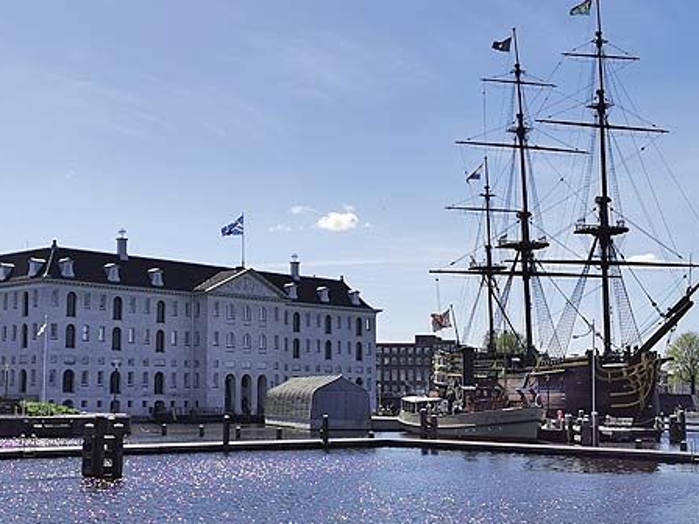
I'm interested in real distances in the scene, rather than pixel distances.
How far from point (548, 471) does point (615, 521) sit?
15032mm

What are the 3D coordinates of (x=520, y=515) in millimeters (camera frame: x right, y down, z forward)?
(5174, 7688, 33659)

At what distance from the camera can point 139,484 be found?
132 ft

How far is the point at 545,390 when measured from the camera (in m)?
79.1

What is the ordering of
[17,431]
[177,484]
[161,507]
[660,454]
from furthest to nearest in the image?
[17,431] > [660,454] > [177,484] > [161,507]

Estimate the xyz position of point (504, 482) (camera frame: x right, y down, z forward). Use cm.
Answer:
(604, 860, 4323)

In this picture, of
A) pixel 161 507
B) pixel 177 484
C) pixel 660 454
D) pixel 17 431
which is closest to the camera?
pixel 161 507

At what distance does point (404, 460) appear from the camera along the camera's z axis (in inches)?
2122

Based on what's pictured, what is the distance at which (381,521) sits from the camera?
32595 mm

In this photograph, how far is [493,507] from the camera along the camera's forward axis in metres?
35.6

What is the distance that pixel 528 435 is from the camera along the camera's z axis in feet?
238

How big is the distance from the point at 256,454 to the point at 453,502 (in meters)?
20.4

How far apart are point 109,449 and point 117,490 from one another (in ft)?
11.6

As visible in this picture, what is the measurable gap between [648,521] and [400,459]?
2310cm

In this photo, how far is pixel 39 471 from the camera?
44.0m

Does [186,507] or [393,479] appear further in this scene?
[393,479]

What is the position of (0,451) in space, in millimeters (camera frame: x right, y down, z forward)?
(-15349, 8348, 48008)

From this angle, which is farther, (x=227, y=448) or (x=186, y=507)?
(x=227, y=448)

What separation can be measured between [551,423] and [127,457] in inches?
1312

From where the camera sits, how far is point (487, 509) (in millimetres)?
35225

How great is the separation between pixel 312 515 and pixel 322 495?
17.1 feet

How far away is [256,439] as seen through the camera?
72882 mm

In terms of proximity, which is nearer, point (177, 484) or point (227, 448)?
point (177, 484)
